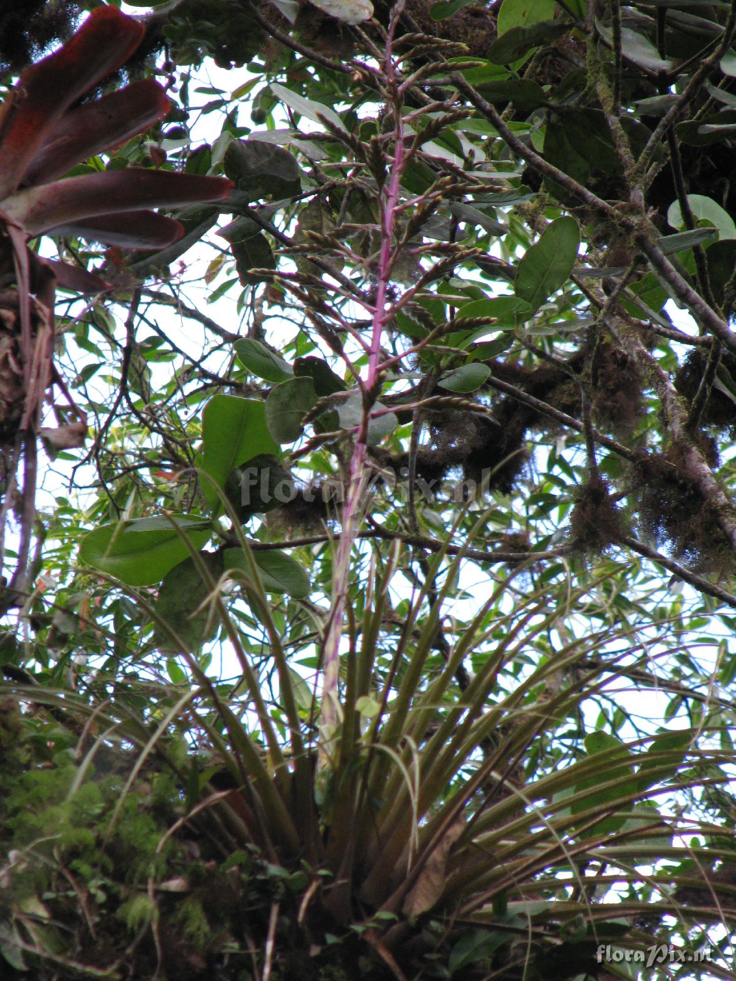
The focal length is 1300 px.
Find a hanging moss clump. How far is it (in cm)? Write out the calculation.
Position in the image: (594, 518)
Edge pixels: (593, 554), (595, 474)
Apparent size = √((595 - 593)² + (554 - 474)²) = 80 px
Real size ≈ 10.4 cm
Depth = focal length · real size / apparent size = 1300 · 10.4 / 80 = 169.0 cm
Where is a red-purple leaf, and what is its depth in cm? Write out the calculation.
Position in the image: (98, 127)
Edge pixels: (23, 176), (163, 88)
Apparent size = √((163 - 23)² + (176 - 88)²) = 165 px
Real size ≈ 17.0 cm
Depth = focal length · real size / apparent size = 1300 · 17.0 / 165 = 133.9 cm
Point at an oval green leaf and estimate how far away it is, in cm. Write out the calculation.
Position in the image: (142, 546)
Edge pixels: (80, 558), (211, 532)
Apparent size = √((211 - 80)² + (558 - 532)²) = 134 px
Real size ≈ 14.9 cm
Depth = focal length · real size / apparent size = 1300 · 14.9 / 134 = 144.6 cm
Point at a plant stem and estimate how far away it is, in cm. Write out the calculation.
Position in the image: (370, 396)
Edge pixels: (323, 767), (399, 2)
Apparent size = √((399 - 323)² + (767 - 2)²) = 769 px
Real size ≈ 76.6 cm
Depth = focal length · real size / apparent size = 1300 · 76.6 / 769 = 129.5 cm
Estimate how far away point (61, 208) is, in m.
1.32
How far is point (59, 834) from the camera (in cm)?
107.4
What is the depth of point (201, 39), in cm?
171.0
